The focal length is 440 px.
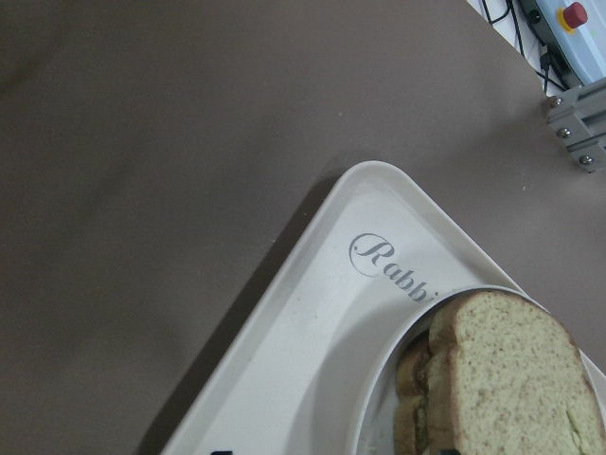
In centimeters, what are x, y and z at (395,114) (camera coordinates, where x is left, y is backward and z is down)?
(-5.9, -28.2, -7.4)

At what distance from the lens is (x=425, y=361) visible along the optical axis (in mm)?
224

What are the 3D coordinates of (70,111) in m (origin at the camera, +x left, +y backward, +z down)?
(0.101, -0.190, -0.051)

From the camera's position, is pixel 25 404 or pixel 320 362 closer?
pixel 25 404

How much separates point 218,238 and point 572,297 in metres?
0.279

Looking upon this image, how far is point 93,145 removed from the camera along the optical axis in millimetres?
192

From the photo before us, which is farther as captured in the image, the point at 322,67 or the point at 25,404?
the point at 322,67

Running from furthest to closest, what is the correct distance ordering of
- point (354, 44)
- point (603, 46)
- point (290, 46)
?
point (603, 46), point (354, 44), point (290, 46)

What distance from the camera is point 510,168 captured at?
0.327 m

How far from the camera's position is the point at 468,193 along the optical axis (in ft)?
0.985

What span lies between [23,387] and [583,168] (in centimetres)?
41.4

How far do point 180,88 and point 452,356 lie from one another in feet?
0.606

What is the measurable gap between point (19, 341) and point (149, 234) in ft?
0.208

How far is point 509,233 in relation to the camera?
31.3cm

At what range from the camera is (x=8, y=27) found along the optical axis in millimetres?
184

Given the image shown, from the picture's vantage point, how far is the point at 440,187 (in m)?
0.289

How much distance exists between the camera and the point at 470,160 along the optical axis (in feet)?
1.009

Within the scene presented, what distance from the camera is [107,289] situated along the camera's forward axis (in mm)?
184

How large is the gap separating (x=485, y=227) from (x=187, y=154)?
0.205 meters

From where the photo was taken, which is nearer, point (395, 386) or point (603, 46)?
point (395, 386)

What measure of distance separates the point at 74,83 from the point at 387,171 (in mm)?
164

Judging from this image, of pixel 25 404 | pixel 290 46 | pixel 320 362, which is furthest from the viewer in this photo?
pixel 290 46

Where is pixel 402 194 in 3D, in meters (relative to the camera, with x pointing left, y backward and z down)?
(-0.060, -0.264, -0.021)
